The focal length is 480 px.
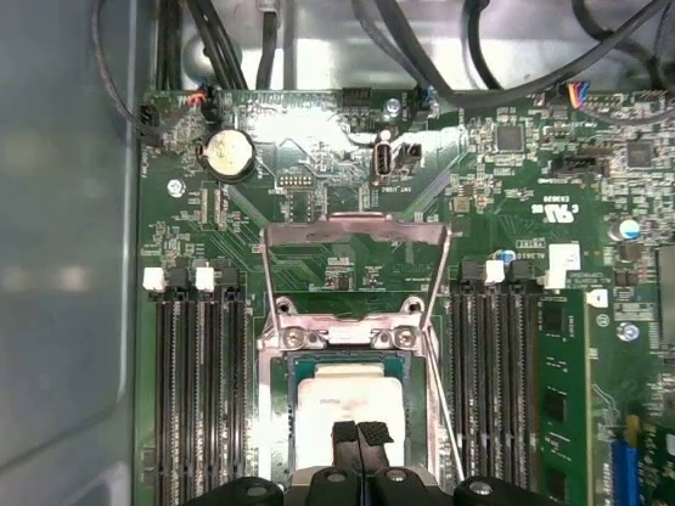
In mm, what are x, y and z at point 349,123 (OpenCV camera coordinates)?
(5, -57, 213)

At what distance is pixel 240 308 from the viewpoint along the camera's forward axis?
203mm

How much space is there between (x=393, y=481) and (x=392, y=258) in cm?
11.0

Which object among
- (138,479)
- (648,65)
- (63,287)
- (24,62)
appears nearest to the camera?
(24,62)

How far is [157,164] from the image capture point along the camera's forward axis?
20.9 cm

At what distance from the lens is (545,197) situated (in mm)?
213

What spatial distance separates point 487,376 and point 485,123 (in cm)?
11.0

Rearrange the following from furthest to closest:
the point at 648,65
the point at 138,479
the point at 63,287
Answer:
the point at 648,65, the point at 138,479, the point at 63,287

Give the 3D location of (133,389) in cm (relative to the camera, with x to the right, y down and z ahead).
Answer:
(-8.6, 5.8, 20.0)

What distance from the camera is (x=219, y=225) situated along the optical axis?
0.681 feet

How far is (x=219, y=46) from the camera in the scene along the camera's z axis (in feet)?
0.735

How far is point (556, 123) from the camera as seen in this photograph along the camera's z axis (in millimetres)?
216

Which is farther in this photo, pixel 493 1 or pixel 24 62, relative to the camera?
pixel 493 1

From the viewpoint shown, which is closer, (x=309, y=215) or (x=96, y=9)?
(x=96, y=9)

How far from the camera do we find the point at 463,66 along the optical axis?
0.755 feet

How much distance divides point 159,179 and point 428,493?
0.165 meters

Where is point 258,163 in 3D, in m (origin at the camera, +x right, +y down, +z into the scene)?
(-0.035, -0.039, 0.211)

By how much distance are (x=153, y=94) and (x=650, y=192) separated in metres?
0.224

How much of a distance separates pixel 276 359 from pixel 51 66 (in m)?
0.131

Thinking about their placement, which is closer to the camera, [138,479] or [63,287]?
[63,287]

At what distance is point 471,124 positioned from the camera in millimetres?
215

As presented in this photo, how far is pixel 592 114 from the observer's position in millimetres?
200

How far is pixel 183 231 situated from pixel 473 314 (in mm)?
129
